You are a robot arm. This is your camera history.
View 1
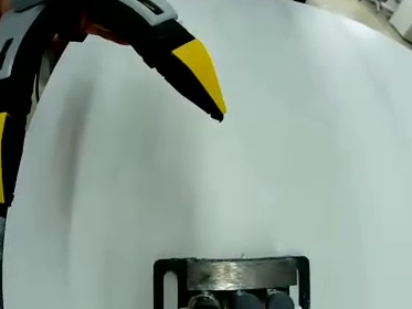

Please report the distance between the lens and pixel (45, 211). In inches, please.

It's about 8 inches away.

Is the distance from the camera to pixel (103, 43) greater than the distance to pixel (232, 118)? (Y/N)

Y

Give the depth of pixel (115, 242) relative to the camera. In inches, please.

It's 7 inches away.

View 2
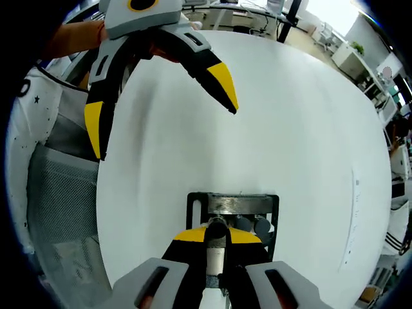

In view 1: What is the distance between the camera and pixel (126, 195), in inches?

It's 8 inches away.

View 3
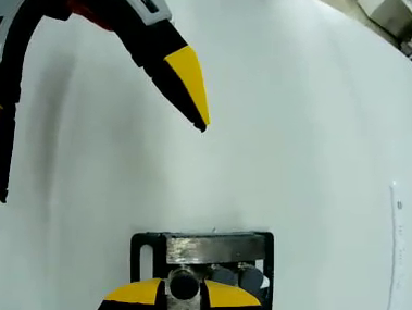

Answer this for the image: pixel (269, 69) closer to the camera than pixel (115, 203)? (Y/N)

N

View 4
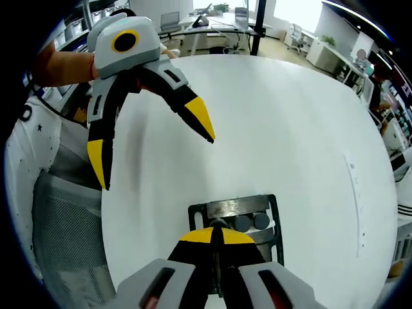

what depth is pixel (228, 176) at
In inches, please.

I'd estimate 9 inches.

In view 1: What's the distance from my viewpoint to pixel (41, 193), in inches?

Looks like 8 inches.

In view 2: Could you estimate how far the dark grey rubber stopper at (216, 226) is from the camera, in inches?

About 4 inches.

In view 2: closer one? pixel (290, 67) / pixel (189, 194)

I'd say pixel (189, 194).

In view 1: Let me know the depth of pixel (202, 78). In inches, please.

Around 5 inches.

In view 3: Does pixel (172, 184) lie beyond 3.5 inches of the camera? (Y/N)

Y

